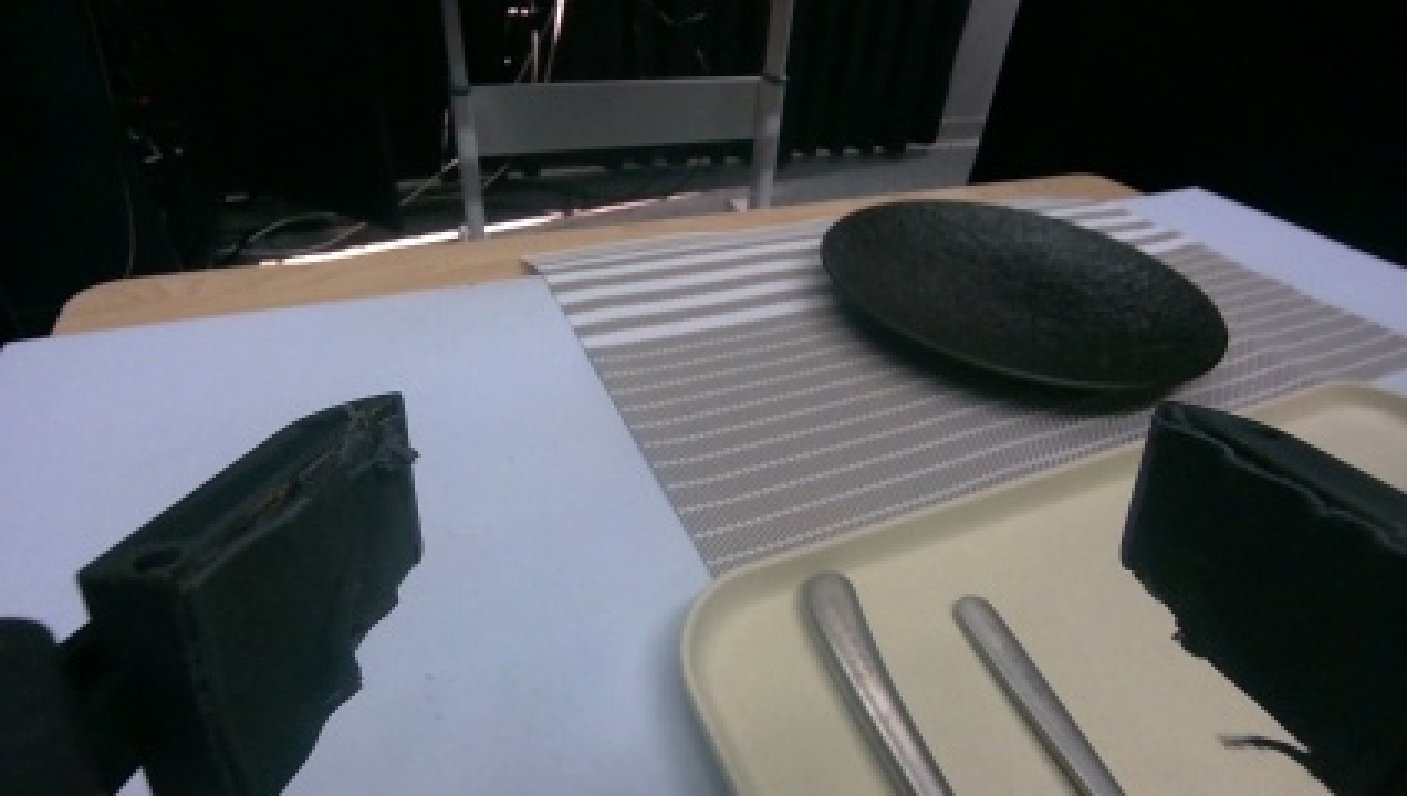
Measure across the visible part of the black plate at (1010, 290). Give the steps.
Real span ≈ 20.4 cm
Edge pixels: (823, 240), (1223, 349)
Span in the image = √((1223 - 823)² + (349 - 240)²) = 415 px
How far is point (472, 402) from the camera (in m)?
0.30
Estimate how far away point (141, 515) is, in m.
0.24
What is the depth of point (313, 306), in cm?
35.7
